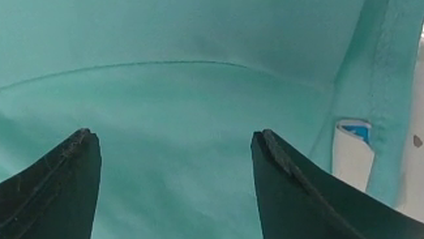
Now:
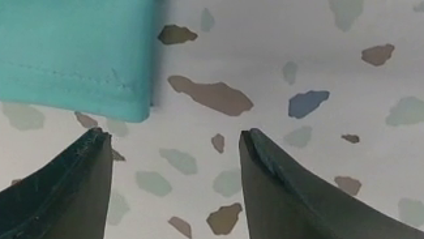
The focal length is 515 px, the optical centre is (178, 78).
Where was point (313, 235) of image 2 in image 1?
on the gripper
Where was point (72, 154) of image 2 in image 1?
on the gripper
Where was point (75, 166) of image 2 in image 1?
on the gripper
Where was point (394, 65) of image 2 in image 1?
out of view
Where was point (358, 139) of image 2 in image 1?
out of view
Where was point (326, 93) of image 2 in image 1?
out of view
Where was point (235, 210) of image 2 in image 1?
out of view
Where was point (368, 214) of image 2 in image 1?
on the gripper
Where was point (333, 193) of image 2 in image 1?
on the gripper
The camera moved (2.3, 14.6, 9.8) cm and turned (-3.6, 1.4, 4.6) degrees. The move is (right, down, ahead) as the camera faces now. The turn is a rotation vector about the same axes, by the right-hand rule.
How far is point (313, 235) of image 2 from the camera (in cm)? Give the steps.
Match in image 1: it moves with the camera, so can't triangulate
Depth by eye ≈ 7.4 cm
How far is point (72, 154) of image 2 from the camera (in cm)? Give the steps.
Match in image 1: it moves with the camera, so can't triangulate
Depth by eye ≈ 11.9 cm
